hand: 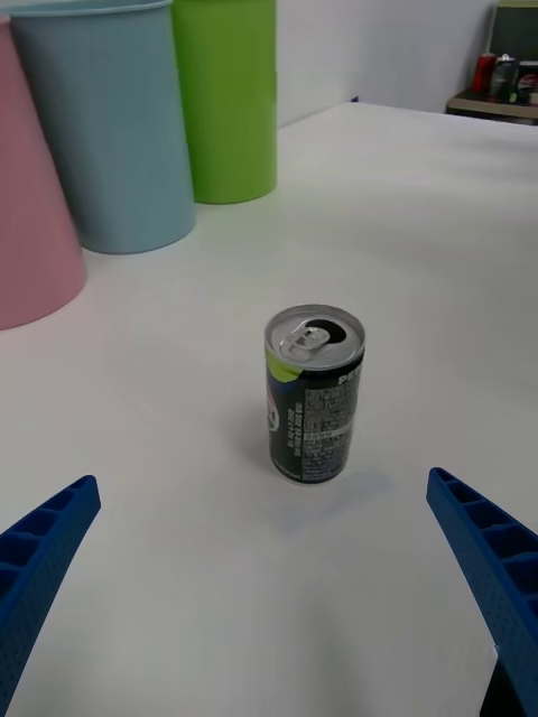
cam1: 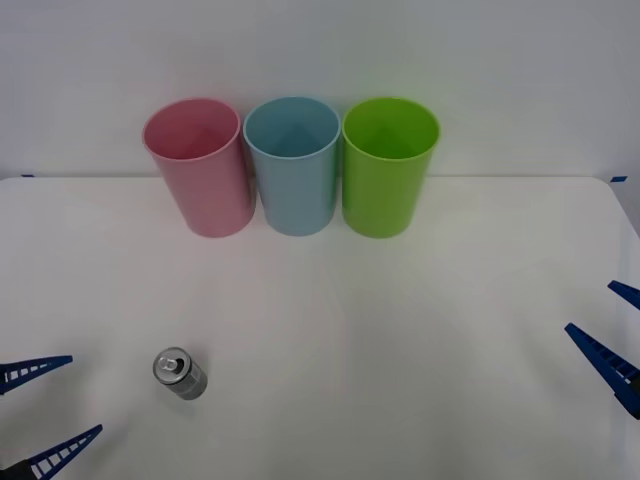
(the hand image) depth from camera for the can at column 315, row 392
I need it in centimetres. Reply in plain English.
Maybe 22.2 cm.

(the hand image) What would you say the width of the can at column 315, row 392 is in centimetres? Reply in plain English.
5.0 cm wide.

